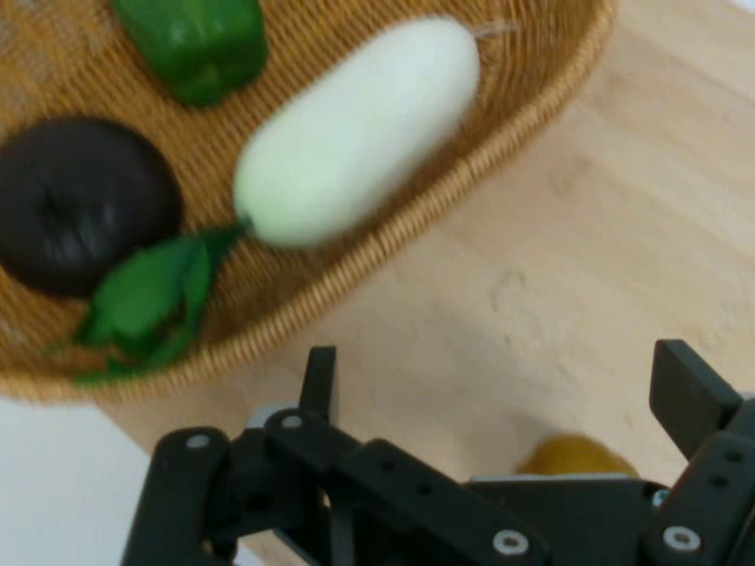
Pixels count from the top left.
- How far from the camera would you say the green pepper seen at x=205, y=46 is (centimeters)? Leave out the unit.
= 32
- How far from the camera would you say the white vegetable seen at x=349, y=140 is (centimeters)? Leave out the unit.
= 29
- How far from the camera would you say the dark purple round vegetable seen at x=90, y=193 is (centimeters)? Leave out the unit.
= 29
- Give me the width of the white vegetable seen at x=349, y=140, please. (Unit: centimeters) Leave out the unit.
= 6
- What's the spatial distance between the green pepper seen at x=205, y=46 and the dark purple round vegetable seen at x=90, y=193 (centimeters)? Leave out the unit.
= 8
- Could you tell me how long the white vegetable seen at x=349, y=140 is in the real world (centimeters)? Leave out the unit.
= 13
